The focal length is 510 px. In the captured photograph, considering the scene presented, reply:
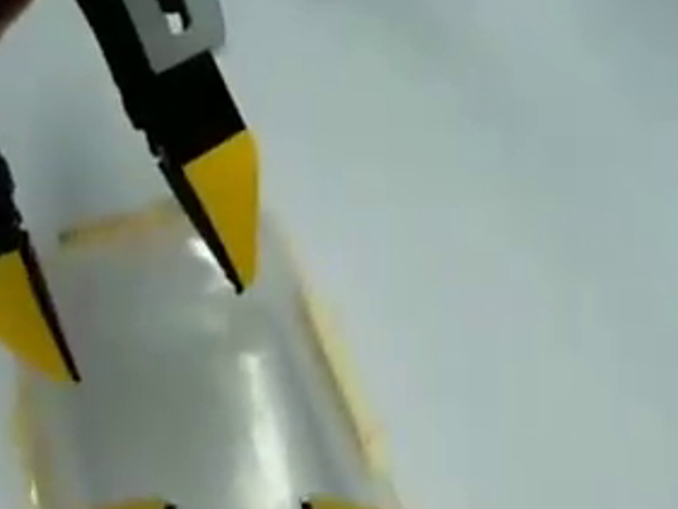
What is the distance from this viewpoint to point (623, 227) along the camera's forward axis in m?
0.326

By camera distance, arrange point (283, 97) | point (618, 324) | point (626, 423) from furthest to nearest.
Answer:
point (283, 97)
point (618, 324)
point (626, 423)

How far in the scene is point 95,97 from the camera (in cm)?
33.0

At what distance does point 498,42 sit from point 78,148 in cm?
37.0

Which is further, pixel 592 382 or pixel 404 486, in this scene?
pixel 592 382

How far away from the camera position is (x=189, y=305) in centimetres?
25.3

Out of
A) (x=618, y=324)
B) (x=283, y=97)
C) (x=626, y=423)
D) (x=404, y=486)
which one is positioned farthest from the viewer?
(x=283, y=97)

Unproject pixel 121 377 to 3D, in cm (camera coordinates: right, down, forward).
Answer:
(-10.4, 6.1, 22.7)

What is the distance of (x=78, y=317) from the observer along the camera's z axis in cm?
23.9

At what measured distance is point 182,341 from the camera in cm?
24.2

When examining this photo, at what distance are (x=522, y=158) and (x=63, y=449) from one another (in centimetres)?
33.7

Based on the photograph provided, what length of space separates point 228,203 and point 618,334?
0.846 feet

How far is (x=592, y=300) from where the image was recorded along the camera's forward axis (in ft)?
0.946

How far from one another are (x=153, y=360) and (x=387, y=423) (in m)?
0.117

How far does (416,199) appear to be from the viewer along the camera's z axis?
0.310 metres

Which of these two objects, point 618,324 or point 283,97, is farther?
point 283,97

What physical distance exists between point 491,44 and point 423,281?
0.270 metres

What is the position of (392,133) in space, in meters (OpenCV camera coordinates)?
(0.038, -0.081, 0.340)

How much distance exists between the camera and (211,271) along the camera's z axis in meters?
0.265

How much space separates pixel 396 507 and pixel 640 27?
0.634m

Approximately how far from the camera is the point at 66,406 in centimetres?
21.4

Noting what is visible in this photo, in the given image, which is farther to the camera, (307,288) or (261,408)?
(307,288)

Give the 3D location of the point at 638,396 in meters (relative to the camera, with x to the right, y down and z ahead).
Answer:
(0.181, 0.080, 0.257)
